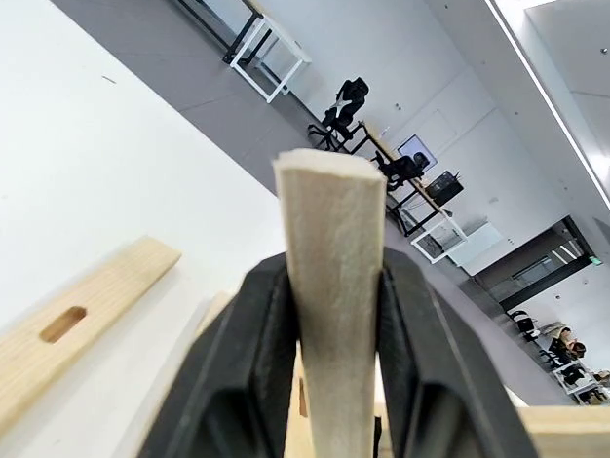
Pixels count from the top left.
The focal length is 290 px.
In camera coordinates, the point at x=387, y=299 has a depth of 2.6 inches.
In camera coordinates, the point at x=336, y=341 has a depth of 3.0 inches.
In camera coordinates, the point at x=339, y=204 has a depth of 2.5 inches.
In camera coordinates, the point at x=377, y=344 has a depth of 3.1 inches.
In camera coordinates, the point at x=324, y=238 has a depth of 2.6 inches.
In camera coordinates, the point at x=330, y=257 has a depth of 2.7 inches.
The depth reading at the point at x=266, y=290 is 2.6 inches.
